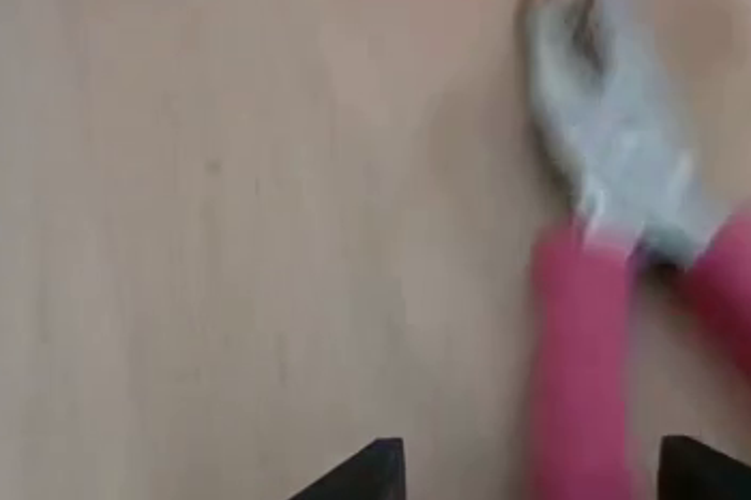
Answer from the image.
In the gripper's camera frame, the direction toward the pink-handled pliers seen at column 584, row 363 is up.
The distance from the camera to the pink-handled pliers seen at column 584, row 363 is 0.116 meters.
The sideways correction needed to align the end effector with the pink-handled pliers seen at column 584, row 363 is 0.009 meters to the right.
